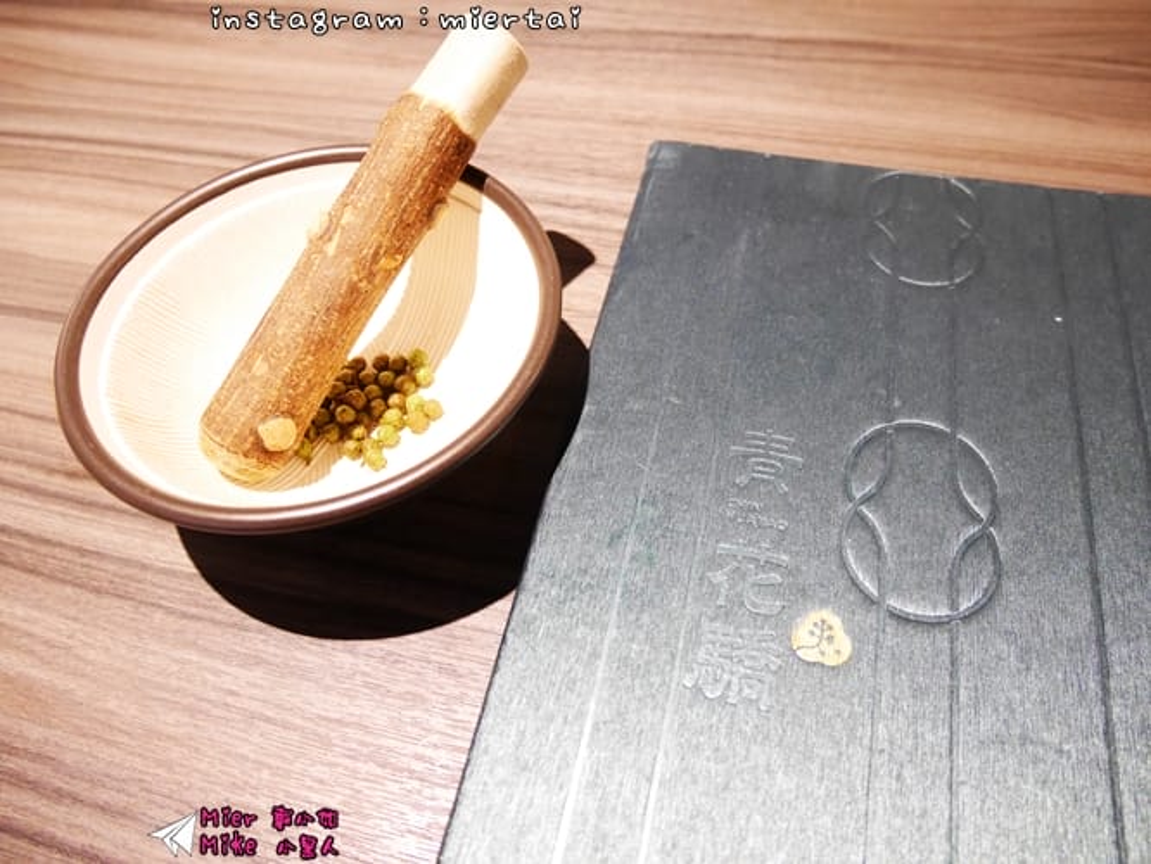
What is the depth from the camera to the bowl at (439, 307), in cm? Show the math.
Edges: (57, 343), (554, 340)
Actual size across the line of sight ≈ 14.7 cm
Size in pixels = √((554 - 57)² + (343 - 340)²) = 497 px
Focal length ≈ 800 px
Distance from the camera = focal length · actual size / size in pixels = 800 · 14.7 / 497 = 23.7 cm
